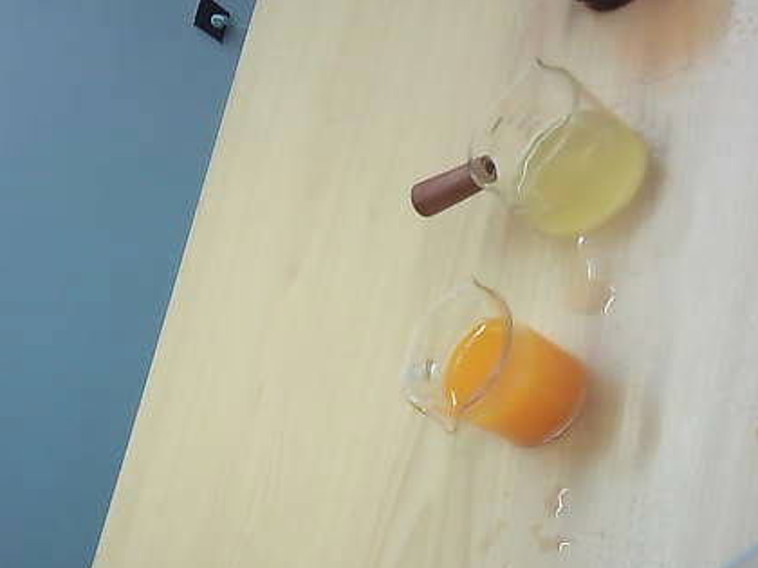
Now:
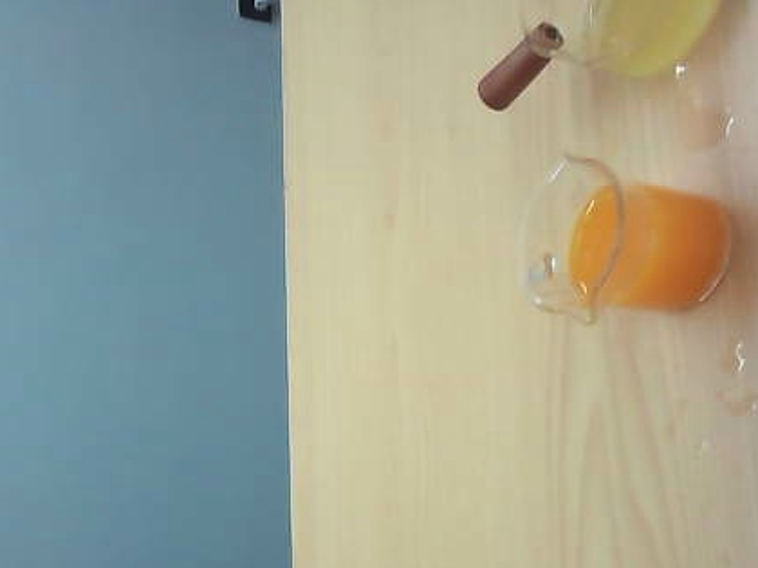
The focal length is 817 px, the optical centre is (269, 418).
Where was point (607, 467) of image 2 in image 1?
[422, 563]
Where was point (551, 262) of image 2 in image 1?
[431, 367]
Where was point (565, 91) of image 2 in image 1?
[483, 221]
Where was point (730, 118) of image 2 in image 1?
[611, 296]
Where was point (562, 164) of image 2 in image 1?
[465, 284]
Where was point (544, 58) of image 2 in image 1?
[477, 186]
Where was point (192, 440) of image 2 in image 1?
[17, 415]
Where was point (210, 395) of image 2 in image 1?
[50, 376]
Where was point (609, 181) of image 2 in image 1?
[503, 314]
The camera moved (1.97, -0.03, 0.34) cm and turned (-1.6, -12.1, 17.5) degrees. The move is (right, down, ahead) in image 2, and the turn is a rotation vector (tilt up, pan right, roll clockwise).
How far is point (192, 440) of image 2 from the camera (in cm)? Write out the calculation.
In image 1: (17, 415)
Lens distortion: small
With the camera's turn undone = (17, 415) rotated by (1.6, 12.1, -17.5) degrees = (201, 440)
Parallax in x = 201 - 192 = 9 px, too small to triangulate
Depth ≈ 155.0 cm
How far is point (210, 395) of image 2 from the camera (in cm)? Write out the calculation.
In image 1: (50, 376)
Lens distortion: small
With the camera's turn undone = (50, 376) rotated by (1.6, 12.1, -17.5) degrees = (219, 395)
Parallax in x = 219 - 210 = 9 px, too small to triangulate
Depth ≈ 158.0 cm
